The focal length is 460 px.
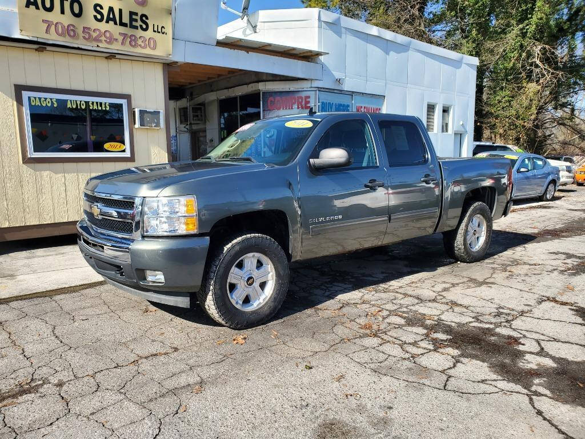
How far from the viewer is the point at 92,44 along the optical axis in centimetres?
780

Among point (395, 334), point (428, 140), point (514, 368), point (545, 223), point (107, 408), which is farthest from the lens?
point (545, 223)

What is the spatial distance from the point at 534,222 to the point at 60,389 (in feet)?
35.5

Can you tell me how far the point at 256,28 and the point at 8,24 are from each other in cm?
692

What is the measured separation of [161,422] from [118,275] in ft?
5.21

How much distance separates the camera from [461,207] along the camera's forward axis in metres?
6.40

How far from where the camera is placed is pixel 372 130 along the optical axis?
5395 mm

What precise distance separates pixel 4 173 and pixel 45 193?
68 cm

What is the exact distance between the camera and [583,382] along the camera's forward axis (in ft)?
10.8

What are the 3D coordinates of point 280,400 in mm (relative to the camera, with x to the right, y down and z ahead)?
(-78, 1207, 3043)

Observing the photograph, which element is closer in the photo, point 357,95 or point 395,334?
point 395,334

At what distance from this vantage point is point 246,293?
13.9ft

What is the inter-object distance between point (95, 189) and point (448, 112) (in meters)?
16.4

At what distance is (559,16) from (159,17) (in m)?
26.2

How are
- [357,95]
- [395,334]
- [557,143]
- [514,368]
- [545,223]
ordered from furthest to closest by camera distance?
[557,143] → [357,95] → [545,223] → [395,334] → [514,368]

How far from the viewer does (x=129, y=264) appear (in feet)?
12.5

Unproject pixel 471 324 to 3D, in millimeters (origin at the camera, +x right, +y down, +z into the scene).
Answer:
(1718, 1009, 4398)

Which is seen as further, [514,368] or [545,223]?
[545,223]

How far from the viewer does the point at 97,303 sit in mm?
5016

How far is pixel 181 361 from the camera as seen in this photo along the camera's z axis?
11.8 ft

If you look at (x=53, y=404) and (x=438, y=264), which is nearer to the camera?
(x=53, y=404)

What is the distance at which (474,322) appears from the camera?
14.6ft

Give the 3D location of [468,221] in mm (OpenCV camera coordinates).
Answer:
(2519, 29, 6535)
